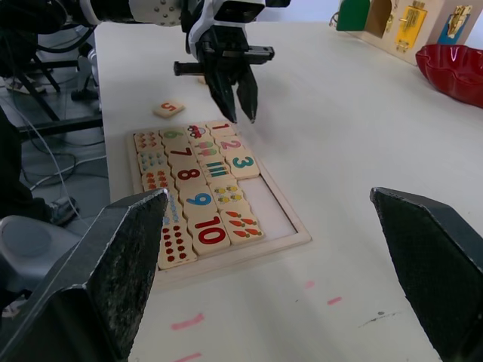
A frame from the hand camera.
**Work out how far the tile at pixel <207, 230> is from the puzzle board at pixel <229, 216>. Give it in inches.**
0.9 in

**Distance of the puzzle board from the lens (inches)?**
9.8 in

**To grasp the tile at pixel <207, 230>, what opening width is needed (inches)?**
1.0 in

